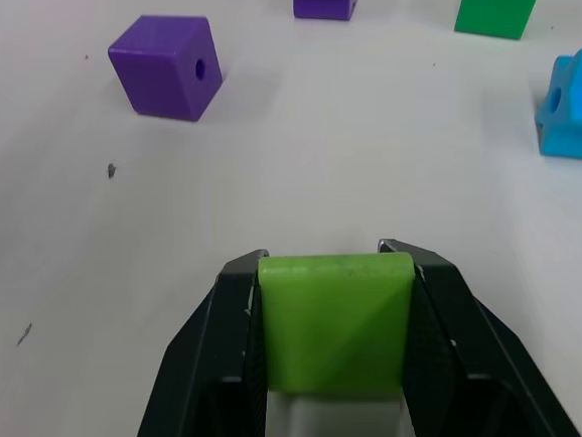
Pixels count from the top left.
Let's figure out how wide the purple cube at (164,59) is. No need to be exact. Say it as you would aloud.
Four centimetres
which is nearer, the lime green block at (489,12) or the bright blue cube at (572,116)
The bright blue cube
